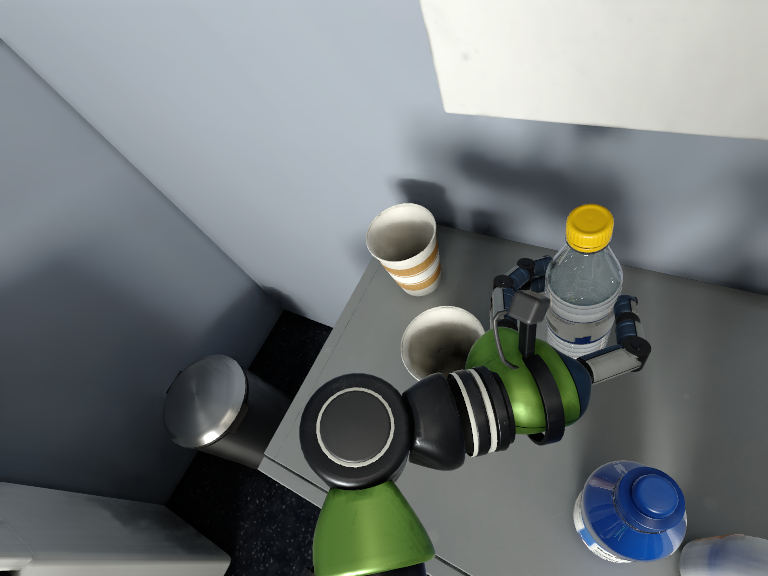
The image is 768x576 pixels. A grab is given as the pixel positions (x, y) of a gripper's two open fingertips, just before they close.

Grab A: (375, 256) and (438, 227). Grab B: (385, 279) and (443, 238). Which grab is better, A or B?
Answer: B

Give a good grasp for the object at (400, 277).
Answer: [[382, 278], [448, 250]]

